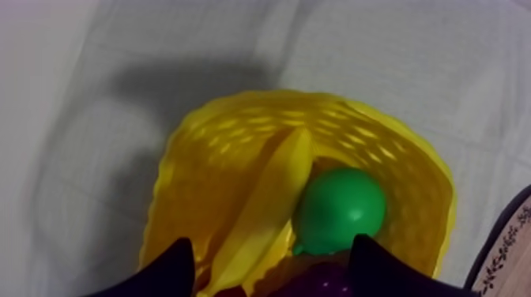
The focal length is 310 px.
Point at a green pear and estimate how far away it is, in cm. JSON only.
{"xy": [340, 209], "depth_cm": 22.3}
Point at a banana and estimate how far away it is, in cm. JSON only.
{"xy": [265, 205], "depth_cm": 23.8}
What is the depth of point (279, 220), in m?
0.239
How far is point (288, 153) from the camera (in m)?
0.238
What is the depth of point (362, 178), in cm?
23.2
